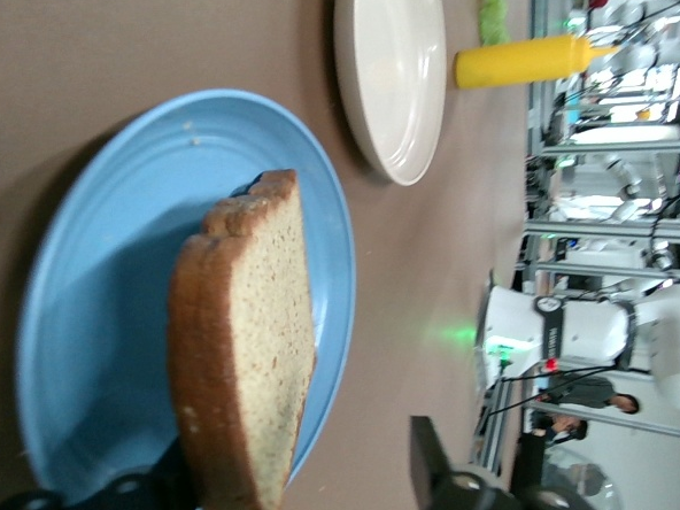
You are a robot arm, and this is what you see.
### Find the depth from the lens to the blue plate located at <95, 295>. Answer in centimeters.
15.4cm

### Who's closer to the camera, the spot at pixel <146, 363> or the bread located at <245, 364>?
the bread located at <245, 364>

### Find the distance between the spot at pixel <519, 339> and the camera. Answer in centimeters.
87.0cm

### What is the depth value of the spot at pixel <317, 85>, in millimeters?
293mm

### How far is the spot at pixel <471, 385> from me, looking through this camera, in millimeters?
871mm

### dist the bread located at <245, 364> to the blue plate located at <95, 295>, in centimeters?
7.9cm

